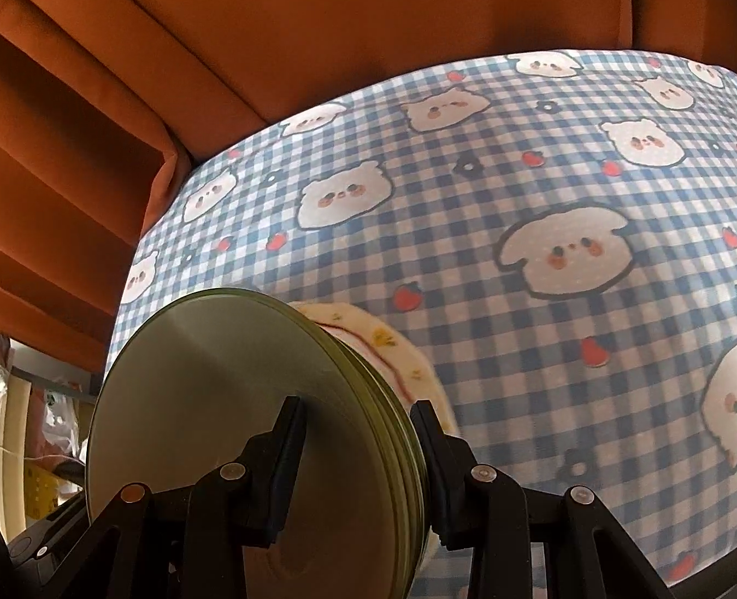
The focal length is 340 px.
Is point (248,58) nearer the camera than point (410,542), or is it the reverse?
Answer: point (410,542)
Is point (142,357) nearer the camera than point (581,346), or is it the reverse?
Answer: point (142,357)
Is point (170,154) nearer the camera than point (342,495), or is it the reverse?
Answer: point (342,495)
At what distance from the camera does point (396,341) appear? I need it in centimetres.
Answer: roughly 19.2cm
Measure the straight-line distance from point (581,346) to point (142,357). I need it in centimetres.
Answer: roughly 24.5cm
